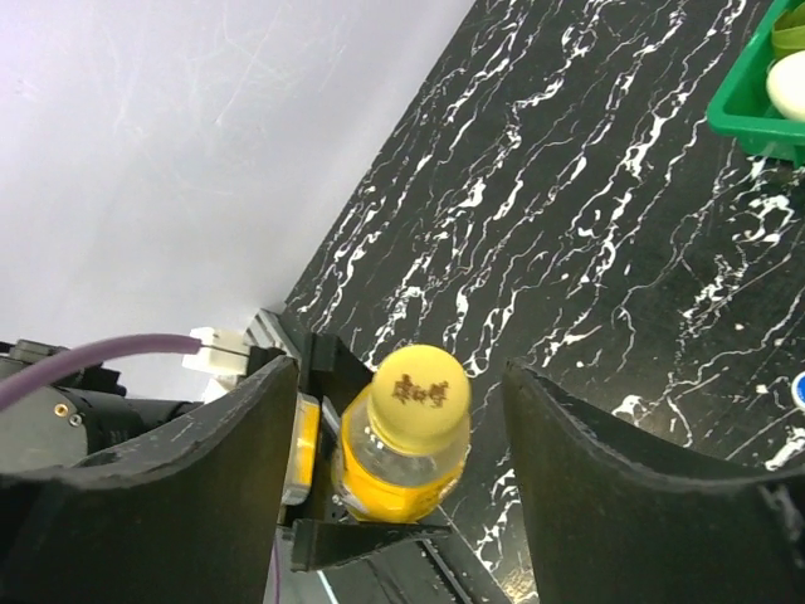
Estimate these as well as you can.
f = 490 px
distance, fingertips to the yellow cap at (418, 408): 1.2 centimetres
